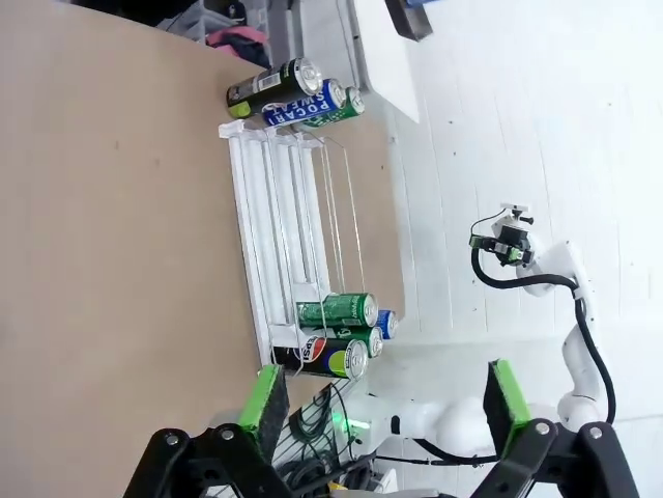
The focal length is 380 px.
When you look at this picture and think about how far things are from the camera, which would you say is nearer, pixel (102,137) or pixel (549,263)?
pixel (102,137)
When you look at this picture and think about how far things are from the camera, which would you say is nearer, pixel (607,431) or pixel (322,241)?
pixel (607,431)
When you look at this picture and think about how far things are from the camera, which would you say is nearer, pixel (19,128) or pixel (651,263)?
pixel (19,128)
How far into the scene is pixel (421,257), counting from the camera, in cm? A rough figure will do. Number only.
213
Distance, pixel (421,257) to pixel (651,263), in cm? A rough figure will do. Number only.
135
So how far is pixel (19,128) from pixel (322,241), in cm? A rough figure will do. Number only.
54
